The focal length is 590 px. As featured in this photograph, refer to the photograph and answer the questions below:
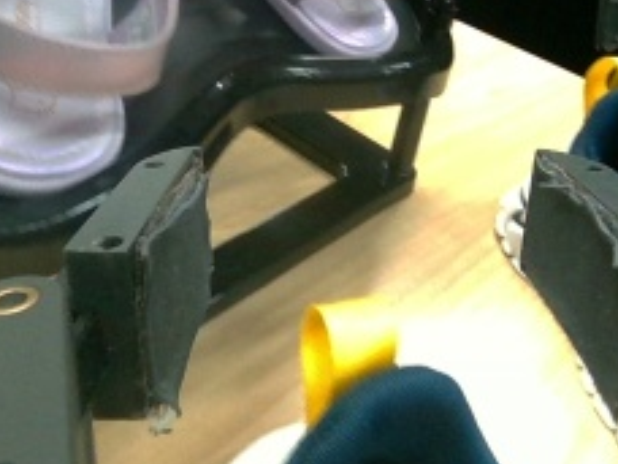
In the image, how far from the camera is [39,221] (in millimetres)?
171

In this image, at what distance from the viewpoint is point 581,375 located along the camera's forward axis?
0.277 meters

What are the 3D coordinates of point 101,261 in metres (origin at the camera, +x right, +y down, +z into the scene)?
(-0.025, 0.004, 0.073)

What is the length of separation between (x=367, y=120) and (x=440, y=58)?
14.6cm

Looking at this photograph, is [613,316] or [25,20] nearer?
[613,316]

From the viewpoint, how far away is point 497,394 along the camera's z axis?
10.55 inches

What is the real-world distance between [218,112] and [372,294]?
0.440ft

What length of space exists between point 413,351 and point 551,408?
0.066 meters

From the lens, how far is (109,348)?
0.078 m

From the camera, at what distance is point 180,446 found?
235 millimetres

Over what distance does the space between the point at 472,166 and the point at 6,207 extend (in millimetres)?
311

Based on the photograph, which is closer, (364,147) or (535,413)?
(535,413)

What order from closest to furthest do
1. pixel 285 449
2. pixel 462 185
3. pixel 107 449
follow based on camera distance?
pixel 285 449 → pixel 107 449 → pixel 462 185

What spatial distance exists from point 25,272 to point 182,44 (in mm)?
112

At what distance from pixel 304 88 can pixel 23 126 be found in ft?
0.369

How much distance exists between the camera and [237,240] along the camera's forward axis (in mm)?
307

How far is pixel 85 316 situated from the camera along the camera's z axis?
7.5 cm

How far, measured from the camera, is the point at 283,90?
0.241 m

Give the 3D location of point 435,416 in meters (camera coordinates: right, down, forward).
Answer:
(0.031, 0.045, 0.146)

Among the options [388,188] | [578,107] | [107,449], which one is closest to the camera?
[107,449]

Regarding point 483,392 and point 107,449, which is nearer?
point 107,449

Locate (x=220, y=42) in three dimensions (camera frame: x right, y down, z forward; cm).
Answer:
(-3.7, -8.0, 24.6)

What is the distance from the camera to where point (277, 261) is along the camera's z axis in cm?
30.1
